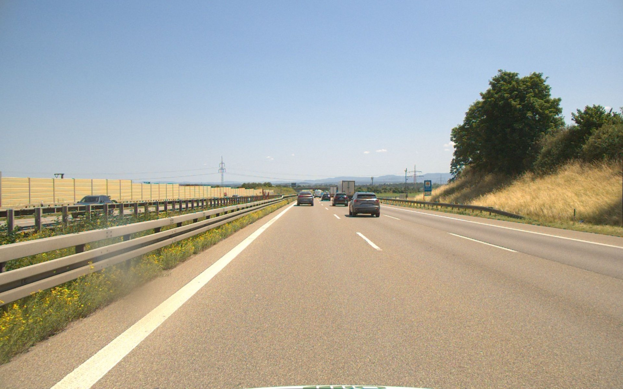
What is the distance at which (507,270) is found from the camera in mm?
10573

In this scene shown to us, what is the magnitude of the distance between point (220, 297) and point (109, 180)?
234 ft

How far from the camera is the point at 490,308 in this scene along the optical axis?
7.04 m

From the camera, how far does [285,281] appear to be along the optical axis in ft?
29.7

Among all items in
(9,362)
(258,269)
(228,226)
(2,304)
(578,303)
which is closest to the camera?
(9,362)

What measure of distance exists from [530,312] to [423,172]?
2136 inches

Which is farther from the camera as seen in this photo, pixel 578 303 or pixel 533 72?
pixel 533 72

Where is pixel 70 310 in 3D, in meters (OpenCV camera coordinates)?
(-2.77, 1.27, 5.90)

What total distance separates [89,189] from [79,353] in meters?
67.2

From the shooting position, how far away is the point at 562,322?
247 inches

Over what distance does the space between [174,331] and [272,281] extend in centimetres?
335

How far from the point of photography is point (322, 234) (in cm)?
1884

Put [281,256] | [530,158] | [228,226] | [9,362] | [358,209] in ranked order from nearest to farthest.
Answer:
[9,362], [281,256], [228,226], [358,209], [530,158]

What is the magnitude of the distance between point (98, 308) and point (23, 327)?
1862 millimetres

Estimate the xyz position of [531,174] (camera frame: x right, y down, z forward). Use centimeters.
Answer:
(2049, -150, 5008)

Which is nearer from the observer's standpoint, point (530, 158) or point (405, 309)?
point (405, 309)

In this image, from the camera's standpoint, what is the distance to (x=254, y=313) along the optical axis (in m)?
6.59

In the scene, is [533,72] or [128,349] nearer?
[128,349]

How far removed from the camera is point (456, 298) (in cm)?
770

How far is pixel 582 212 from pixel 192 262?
2652 cm

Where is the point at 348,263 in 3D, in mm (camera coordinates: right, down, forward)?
(699, 1500, 11430)

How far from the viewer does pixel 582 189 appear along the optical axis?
1378 inches

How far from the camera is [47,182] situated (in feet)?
184
